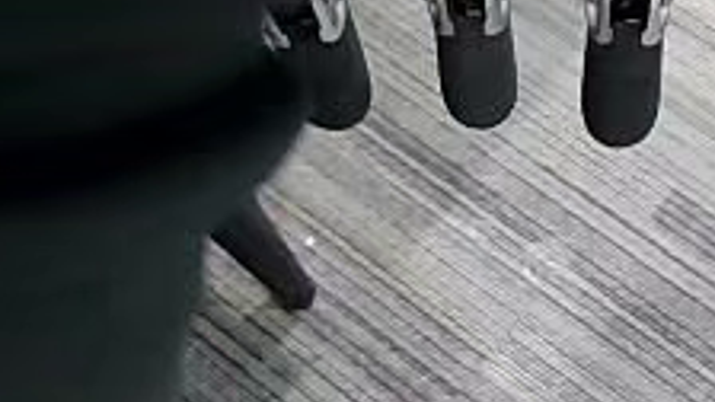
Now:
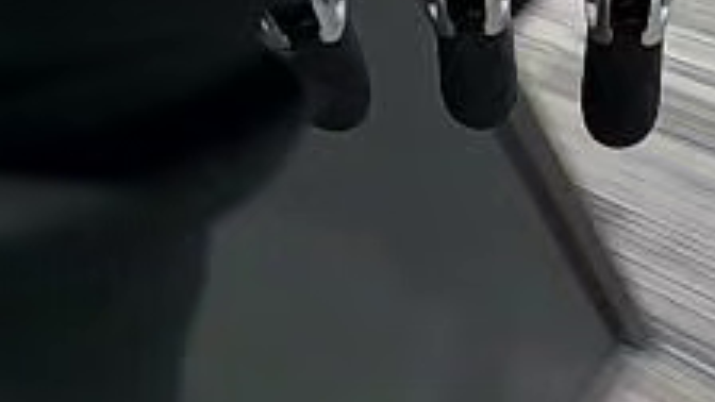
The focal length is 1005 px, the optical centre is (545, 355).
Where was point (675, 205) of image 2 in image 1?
out of view
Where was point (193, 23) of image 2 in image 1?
on the gripper
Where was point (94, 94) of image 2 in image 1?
on the gripper
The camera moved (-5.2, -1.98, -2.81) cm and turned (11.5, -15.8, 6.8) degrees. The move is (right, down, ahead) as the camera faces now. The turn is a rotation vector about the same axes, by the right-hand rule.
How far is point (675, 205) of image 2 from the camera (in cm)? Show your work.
Match in image 1: out of view, so can't triangulate
Estimated depth ≈ 82.6 cm
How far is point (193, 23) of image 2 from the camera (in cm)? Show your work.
Match in image 1: it moves with the camera, so can't triangulate
Estimated depth ≈ 6.6 cm
